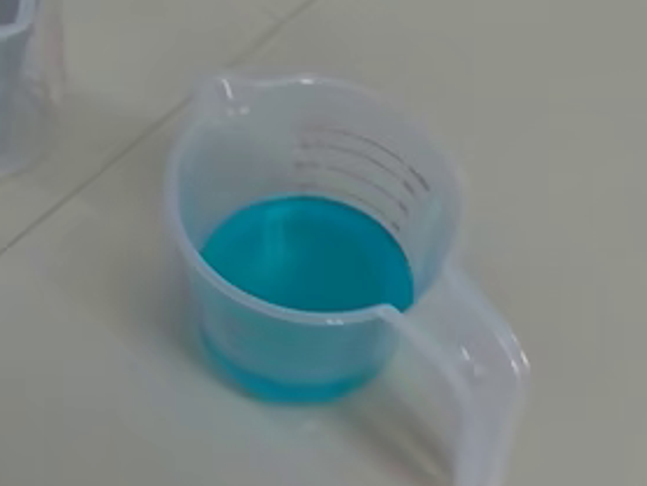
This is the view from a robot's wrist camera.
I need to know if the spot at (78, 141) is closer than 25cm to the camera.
No
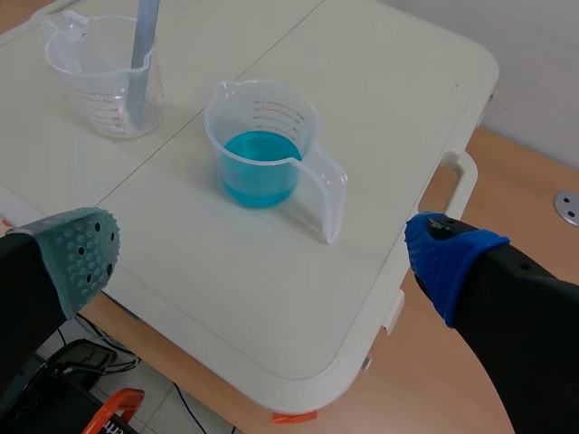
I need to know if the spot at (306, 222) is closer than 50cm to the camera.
Yes
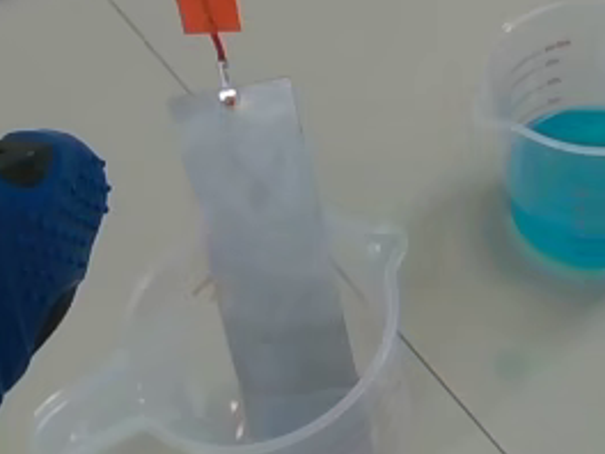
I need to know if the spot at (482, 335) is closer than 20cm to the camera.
No
